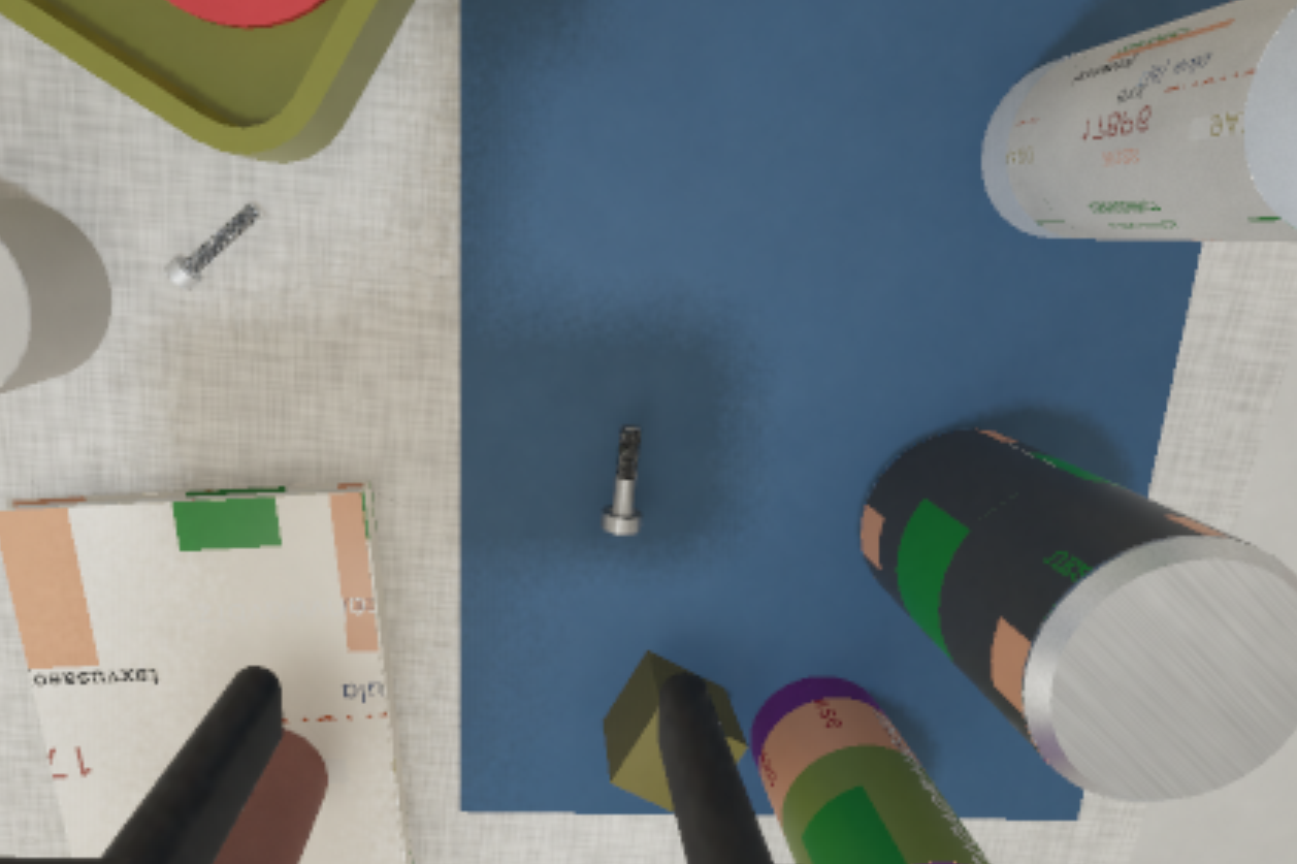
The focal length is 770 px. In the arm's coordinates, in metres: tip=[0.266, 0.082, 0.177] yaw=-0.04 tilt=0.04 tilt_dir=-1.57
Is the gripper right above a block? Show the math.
Block: pixel (639, 729)
Going straight down, the gripper lands at: (503, 495)
Error right in the image ≈ 0.051 m
Error up in the image ≈ -0.076 m
Image right, in the arm's axes = (cos(yaw), sin(yaw)) = (cos(-0.04), sin(-0.04)) = (0.999, -0.040)
Image up, in the arm's axes = (-sin(yaw), cos(yaw)) = (0.040, 0.999)
Move = error right × image right + error up × image up = 0.051 × (0.999, -0.040) + (-0.076) × (0.040, 0.999) = (0.048, -0.078) m
Target = tip + move = (0.266, 0.082) + (0.048, -0.078) = (0.314, 0.004) m
Length of the move = √(0.048² + (-0.078)²) = 0.092 m
Lined up (within 0.02 m)? 0.092 ≥ 0.02, so no
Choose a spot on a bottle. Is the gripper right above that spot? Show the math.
Bottle: pixel (899, 828)
Going straight down, the gripper lands at: (503, 495)
Error right in the image ≈ 0.124 m
Error up in the image ≈ -0.074 m
Image right, in the arm's axes = (cos(yaw), sin(yaw)) = (cos(-0.04), sin(-0.04)) = (0.999, -0.040)
Image up, in the arm's axes = (-sin(yaw), cos(yaw)) = (0.040, 0.999)
Move = error right × image right + error up × image up = 0.124 × (0.999, -0.040) + (-0.074) × (0.040, 0.999) = (0.121, -0.079) m
Target = tip + move = (0.266, 0.082) + (0.121, -0.079) = (0.387, 0.003) m
Length of the move = √(0.121² + (-0.079)²) = 0.145 m
Lined up (within 0.02 m)? 0.145 ≥ 0.02, so no
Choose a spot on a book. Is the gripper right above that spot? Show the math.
Book: pixel (171, 639)
Going straight down, the gripper lands at: (503, 495)
Error right in the image ≈ -0.124 m
Error up in the image ≈ -0.056 m
Image right, in the arm's axes = (cos(yaw), sin(yaw)) = (cos(-0.04), sin(-0.04)) = (0.999, -0.040)
Image up, in the arm's axes = (-sin(yaw), cos(yaw)) = (0.040, 0.999)
Move = error right × image right + error up × image up = -0.124 × (0.999, -0.040) + (-0.056) × (0.040, 0.999) = (-0.126, -0.051) m
Target = tip + move = (0.266, 0.082) + (-0.126, -0.051) = (0.140, 0.031) m
Length of the move = √((-0.126)² + (-0.051)²) = 0.136 m
Lined up (within 0.02 m)? 0.136 ≥ 0.02, so no
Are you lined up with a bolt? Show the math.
Bolt: pixel (623, 487)
Going straight down, the gripper lands at: (503, 495)
Error right in the image ≈ 0.044 m
Error up in the image ≈ 0.008 m
Image right, in the arm's axes = (cos(yaw), sin(yaw)) = (cos(-0.04), sin(-0.04)) = (0.999, -0.040)
Image up, in the arm's axes = (-sin(yaw), cos(yaw)) = (0.040, 0.999)
Move = error right × image right + error up × image up = 0.044 × (0.999, -0.040) + 0.008 × (0.040, 0.999) = (0.044, 0.006) m
Target = tip + move = (0.266, 0.082) + (0.044, 0.006) = (0.310, 0.088) m
Length of the move = √(0.044² + 0.006²) = 0.044 m
Lined up (within 0.02 m)? 0.044 ≥ 0.02, so no
